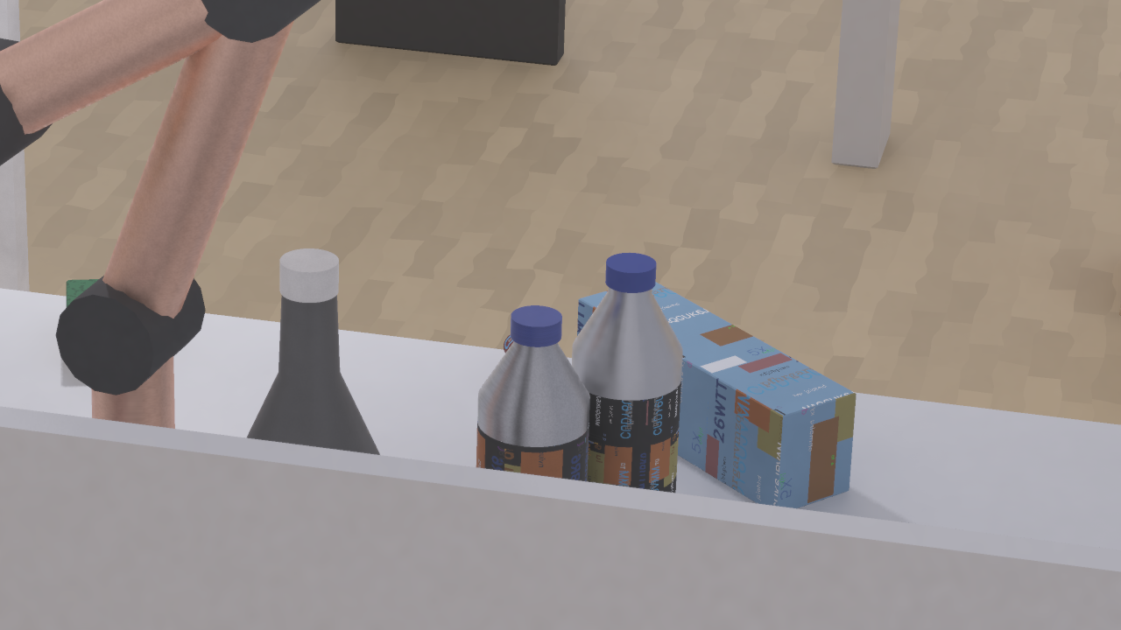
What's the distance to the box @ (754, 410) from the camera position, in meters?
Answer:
2.16 metres.
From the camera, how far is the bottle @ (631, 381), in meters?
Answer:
2.06 metres.
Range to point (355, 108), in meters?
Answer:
4.83 metres.
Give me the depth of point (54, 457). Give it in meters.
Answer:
1.61 metres.
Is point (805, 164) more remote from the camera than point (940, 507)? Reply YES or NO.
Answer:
YES.
